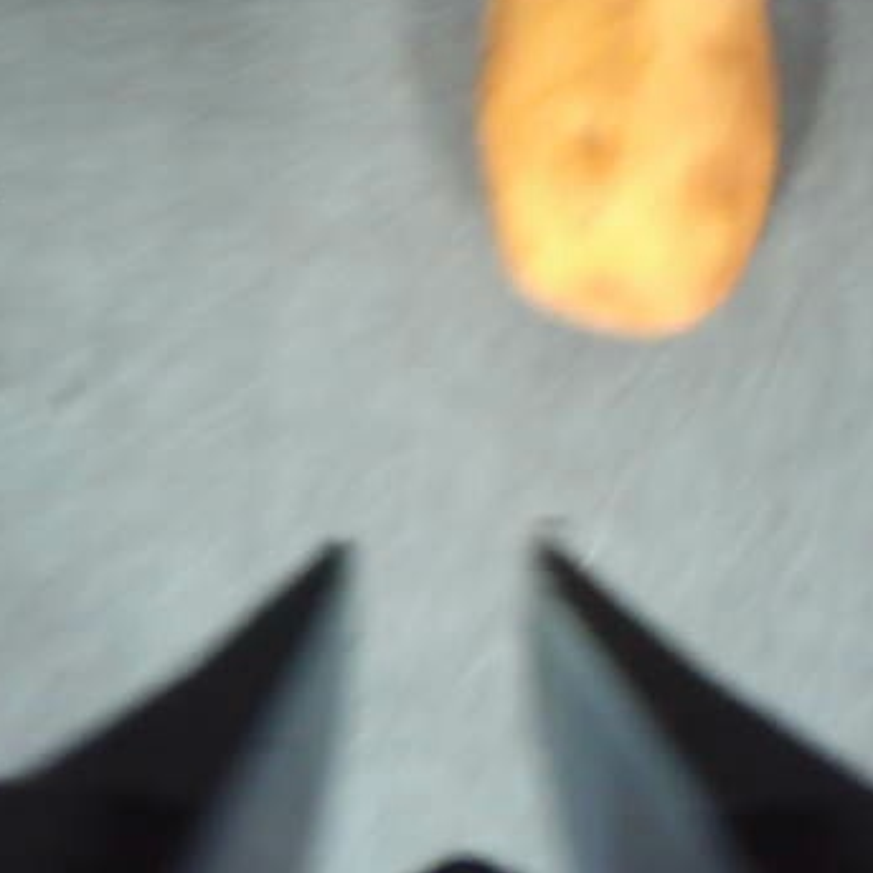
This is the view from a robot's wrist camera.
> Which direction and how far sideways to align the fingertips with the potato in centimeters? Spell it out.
three centimetres right
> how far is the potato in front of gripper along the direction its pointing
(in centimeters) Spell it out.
eleven centimetres
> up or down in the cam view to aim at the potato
up
